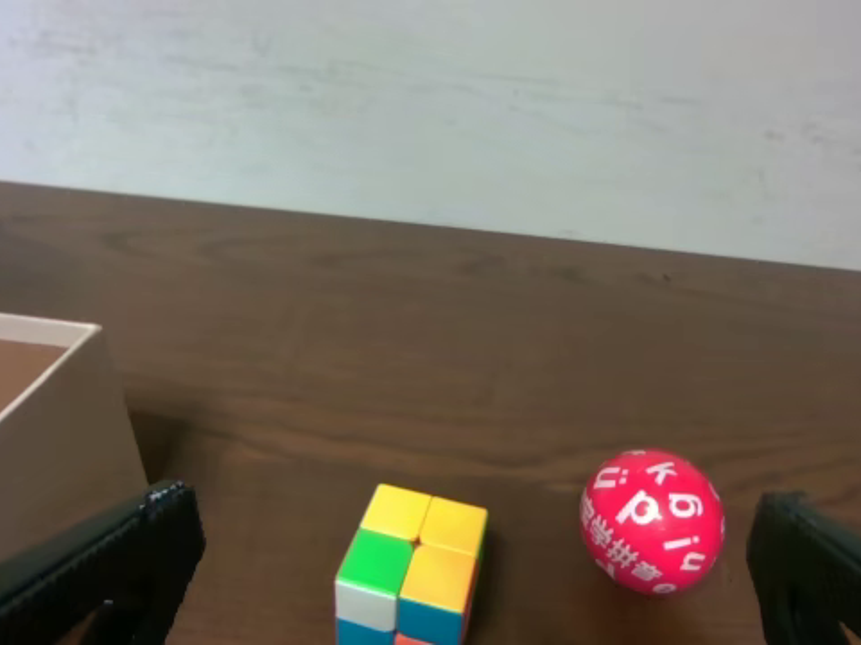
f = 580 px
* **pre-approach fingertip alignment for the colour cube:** 0.022 m to the left / 0.104 m down
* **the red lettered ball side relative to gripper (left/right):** right
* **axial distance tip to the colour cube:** 0.082 m
